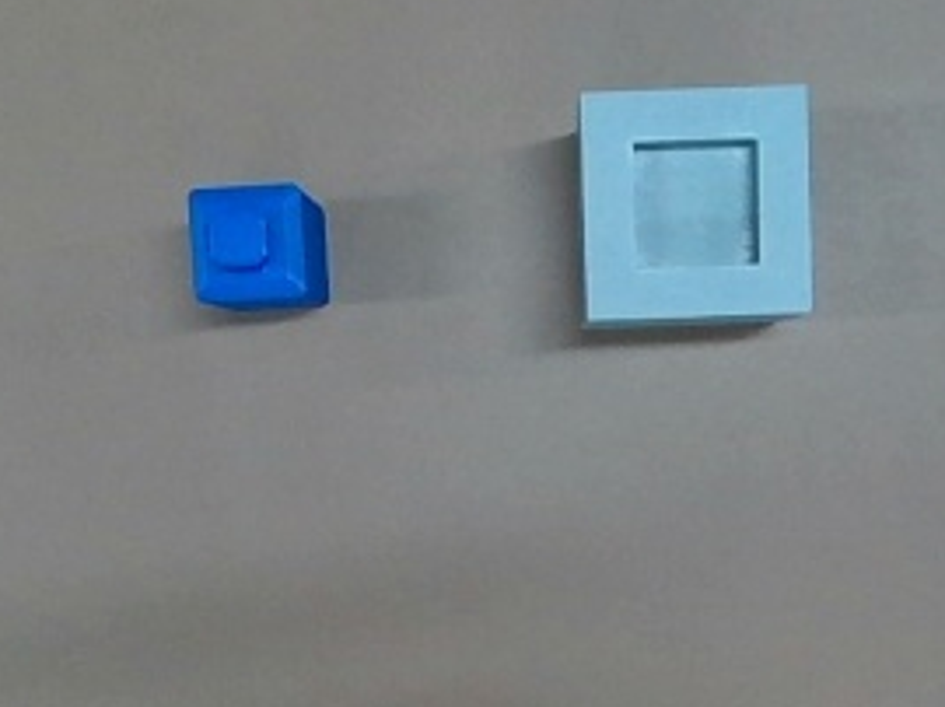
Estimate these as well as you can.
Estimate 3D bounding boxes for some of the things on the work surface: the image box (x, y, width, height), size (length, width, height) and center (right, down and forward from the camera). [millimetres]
blue cube: [189, 182, 140, 130]; [49, 49, 76]; [-87, -41, 593] mm

